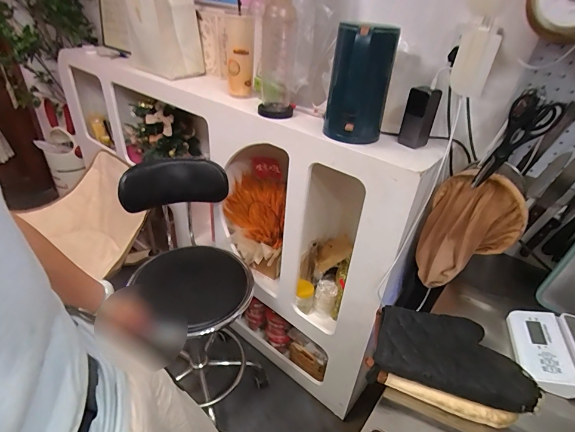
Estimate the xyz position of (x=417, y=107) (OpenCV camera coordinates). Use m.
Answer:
(0.291, -0.243, 0.762)

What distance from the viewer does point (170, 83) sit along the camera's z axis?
119.6 centimetres

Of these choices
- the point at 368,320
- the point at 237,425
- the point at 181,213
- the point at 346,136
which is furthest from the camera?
the point at 181,213

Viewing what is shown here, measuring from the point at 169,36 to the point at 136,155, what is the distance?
2.231 feet

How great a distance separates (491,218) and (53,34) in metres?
2.30

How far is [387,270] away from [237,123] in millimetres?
577

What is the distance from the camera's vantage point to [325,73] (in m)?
0.89

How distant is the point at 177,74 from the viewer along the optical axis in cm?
120.6

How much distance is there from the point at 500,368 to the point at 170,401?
1.593 feet

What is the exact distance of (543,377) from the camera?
558 mm

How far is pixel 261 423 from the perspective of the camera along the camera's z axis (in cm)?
127.4

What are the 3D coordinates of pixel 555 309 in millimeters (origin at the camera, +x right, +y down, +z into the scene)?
(543, 189, 690)

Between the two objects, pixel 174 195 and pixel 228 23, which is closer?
pixel 228 23

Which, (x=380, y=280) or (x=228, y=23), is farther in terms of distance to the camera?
(x=228, y=23)

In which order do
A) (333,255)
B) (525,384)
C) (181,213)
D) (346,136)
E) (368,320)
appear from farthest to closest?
(181,213) → (333,255) → (368,320) → (346,136) → (525,384)

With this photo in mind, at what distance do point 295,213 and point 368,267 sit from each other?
269mm

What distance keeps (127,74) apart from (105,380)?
4.409 ft

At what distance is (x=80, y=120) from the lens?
190.2 cm

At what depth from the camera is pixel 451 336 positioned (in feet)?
1.82

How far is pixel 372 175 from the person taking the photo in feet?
2.50

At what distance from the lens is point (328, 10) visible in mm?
852

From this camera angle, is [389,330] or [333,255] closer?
[389,330]

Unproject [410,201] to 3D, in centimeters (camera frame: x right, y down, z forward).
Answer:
(26.1, -3.0, 72.4)
